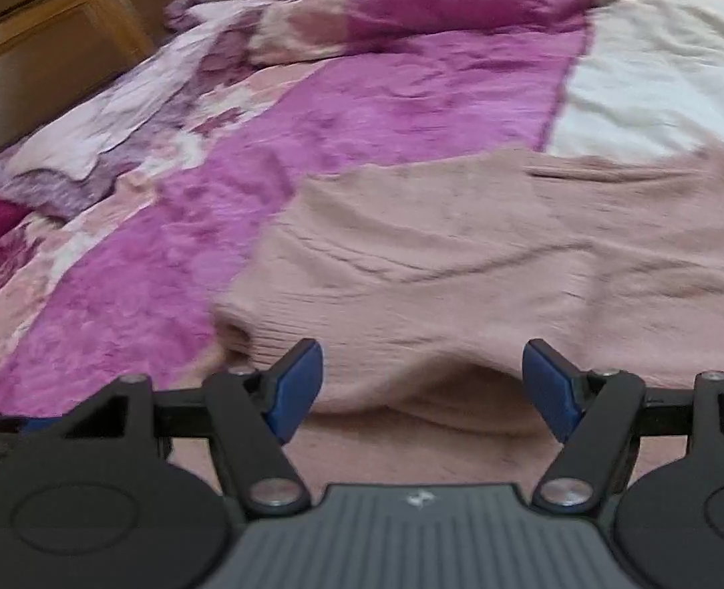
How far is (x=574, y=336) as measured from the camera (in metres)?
0.21

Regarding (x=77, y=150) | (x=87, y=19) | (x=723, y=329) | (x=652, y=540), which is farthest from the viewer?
(x=87, y=19)

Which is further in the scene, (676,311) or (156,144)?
(156,144)

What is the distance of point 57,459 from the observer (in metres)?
0.06

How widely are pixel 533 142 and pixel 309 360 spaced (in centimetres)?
35.0

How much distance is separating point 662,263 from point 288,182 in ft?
1.07

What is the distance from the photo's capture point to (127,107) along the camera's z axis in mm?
705

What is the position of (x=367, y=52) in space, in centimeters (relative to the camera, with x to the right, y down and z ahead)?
(0.2, -38.6, 73.1)

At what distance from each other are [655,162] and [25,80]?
1232mm

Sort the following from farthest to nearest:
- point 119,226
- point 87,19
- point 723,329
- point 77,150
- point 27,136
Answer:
1. point 87,19
2. point 27,136
3. point 77,150
4. point 119,226
5. point 723,329

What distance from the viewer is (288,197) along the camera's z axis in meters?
0.44

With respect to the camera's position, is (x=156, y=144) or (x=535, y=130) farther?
(x=156, y=144)

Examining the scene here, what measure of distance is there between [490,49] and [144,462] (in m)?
0.65

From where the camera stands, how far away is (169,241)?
0.45 metres

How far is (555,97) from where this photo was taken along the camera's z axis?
451 mm

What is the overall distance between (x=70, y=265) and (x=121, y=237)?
6.8 centimetres

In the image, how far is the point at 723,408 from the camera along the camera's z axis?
0.07 metres

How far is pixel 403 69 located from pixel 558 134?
30.3 centimetres

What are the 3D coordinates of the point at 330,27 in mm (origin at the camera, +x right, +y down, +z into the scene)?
(-62, -432, 730)

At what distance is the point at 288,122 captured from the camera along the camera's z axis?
1.996ft

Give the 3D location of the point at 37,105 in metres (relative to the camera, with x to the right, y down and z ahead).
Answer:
(-0.773, -0.396, 0.911)

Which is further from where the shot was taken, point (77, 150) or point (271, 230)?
point (77, 150)

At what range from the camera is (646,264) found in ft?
0.77
